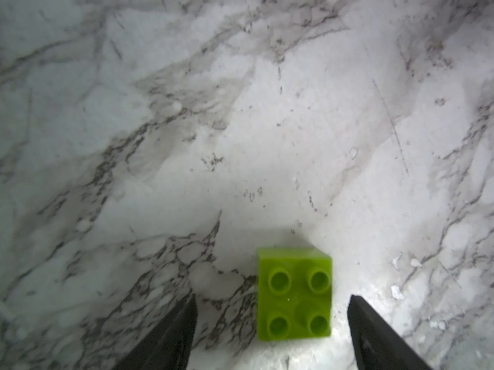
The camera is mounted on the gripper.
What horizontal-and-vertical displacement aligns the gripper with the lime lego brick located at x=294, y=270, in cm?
Move 1 centimeter right and 2 centimeters up.

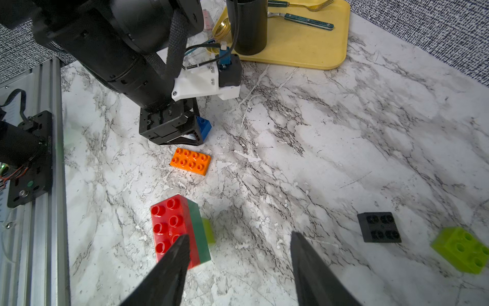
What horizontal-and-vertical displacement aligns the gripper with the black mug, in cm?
Move 1 centimeter right and 11 centimeters up.

